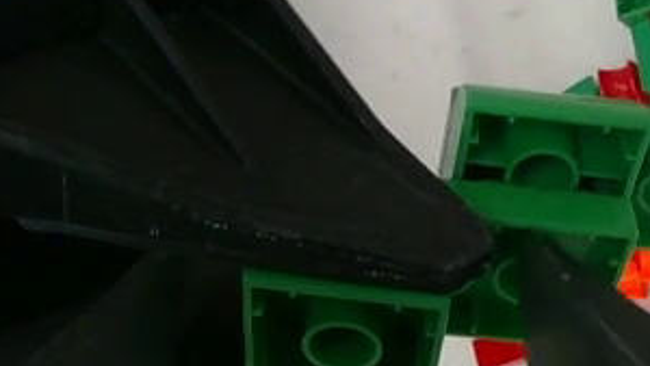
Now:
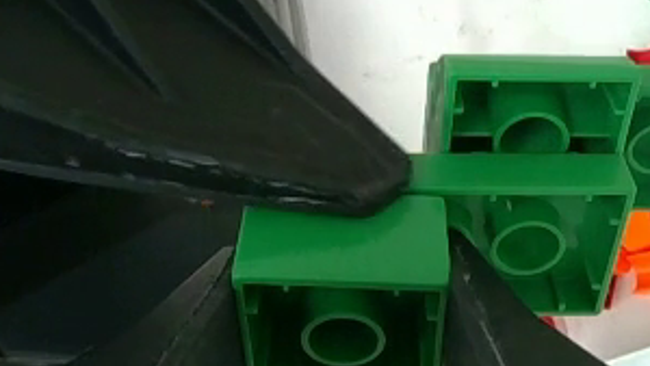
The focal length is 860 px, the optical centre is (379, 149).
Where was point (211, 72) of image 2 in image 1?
moved
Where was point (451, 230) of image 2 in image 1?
moved
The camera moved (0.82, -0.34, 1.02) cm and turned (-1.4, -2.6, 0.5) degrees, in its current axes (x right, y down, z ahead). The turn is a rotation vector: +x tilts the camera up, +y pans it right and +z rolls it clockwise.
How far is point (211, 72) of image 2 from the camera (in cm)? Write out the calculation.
Match in image 1: it moved, so can't triangulate
Depth ≈ 14.3 cm
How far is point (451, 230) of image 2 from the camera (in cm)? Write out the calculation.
Match in image 1: it moved, so can't triangulate
Depth ≈ 14.3 cm
